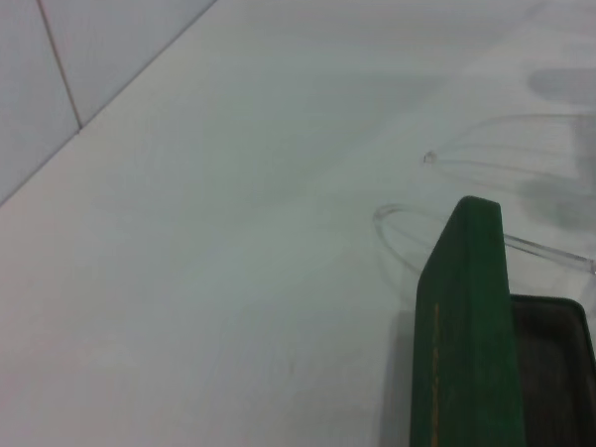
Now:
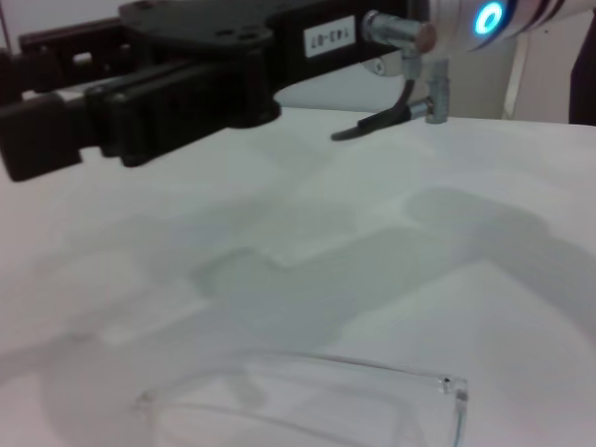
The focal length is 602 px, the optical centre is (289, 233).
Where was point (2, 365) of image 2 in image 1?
[322, 139]
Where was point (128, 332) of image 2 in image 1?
[399, 124]
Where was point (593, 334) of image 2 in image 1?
out of view
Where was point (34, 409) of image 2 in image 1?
[352, 160]
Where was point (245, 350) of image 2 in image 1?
[486, 134]
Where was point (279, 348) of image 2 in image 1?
[511, 133]
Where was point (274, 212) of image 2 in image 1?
[486, 54]
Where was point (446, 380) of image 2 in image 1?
out of view
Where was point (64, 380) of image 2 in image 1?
[366, 147]
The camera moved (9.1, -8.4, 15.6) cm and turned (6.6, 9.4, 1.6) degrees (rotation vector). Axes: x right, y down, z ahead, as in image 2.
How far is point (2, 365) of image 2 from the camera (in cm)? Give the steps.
Match in image 1: (322, 139)
Lens distortion: small
With the camera's turn undone = (322, 139) rotated by (-6.6, -9.4, -1.6) degrees = (221, 209)
Shift in x = 221 - 2 = 219 px
Pixels from centre = 221 - 289 = -68 px
Depth = (focal length × move right - pixels from centre × move ahead) / shift = (602 × 9.1 - (-68) × 15.6) / 219 = (5478.2 - (-1060.8)) / 219 = 6539 / 219 = 29.9 cm
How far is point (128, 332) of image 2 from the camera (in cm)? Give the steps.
Match in image 1: (399, 124)
Lens distortion: small
With the camera's turn undone = (399, 124) rotated by (-6.6, -9.4, -1.6) degrees = (296, 194)
Shift in x = 296 - 128 = 168 px
Pixels from centre = 296 - 289 = 7 px
Depth = (focal length × move right - pixels from centre × move ahead) / shift = (602 × 9.1 - 7 × 15.6) / 168 = (5478.2 - 109.2) / 168 = 5369 / 168 = 32.0 cm
